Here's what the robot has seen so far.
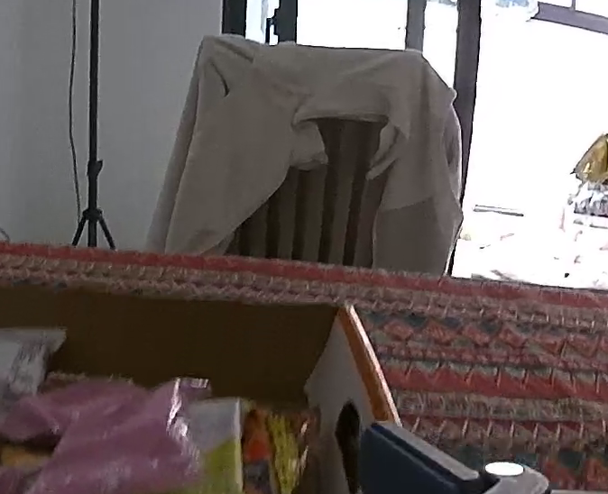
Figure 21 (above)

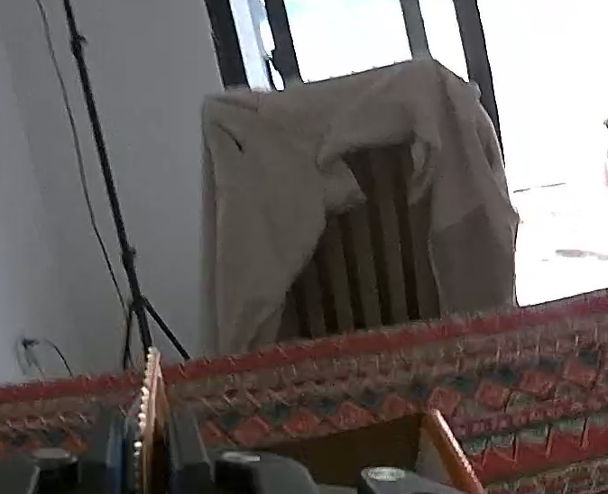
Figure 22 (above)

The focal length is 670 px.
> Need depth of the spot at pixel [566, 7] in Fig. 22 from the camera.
about 3302 millimeters
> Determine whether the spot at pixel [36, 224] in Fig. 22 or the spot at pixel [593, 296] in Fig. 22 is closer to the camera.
the spot at pixel [593, 296] in Fig. 22
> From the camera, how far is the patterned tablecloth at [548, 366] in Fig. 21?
about 529 millimeters
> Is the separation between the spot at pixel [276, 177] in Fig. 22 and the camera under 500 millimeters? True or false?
false
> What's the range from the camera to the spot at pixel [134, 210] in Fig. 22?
about 1813 millimeters
